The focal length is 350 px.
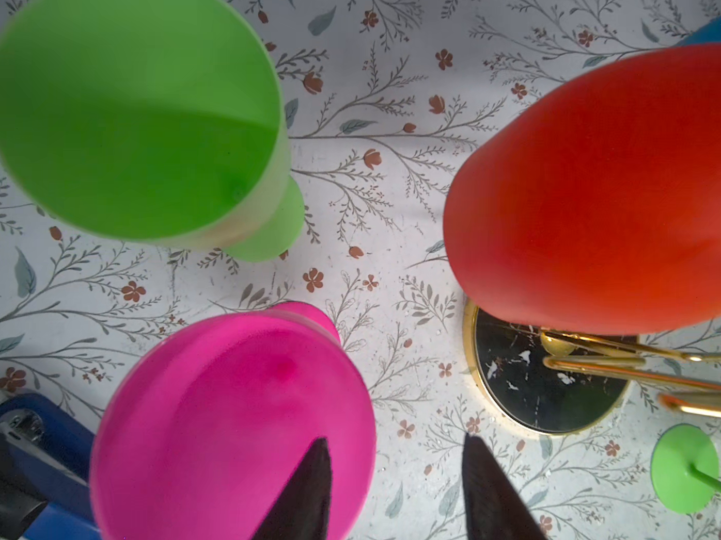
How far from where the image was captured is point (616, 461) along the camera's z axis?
0.297 m

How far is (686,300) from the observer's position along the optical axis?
71 millimetres

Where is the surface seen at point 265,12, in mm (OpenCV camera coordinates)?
(-76, -196, 286)

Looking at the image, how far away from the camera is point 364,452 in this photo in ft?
0.445

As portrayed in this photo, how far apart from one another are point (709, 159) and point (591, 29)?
0.358 m

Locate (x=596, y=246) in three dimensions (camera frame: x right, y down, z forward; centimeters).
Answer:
(5.5, -0.5, 7.6)

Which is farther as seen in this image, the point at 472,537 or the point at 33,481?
the point at 33,481

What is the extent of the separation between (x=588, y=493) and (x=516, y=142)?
0.334 meters

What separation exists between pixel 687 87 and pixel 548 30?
320 mm

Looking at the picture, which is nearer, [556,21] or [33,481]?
[33,481]

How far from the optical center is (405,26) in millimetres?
294

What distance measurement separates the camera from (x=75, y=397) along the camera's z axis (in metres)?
0.267

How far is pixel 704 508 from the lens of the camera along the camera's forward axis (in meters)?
0.302

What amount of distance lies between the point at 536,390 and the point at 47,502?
0.327 meters

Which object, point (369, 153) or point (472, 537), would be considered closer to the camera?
point (472, 537)

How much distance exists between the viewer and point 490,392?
270 mm

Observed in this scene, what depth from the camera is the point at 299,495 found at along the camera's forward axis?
0.075 meters
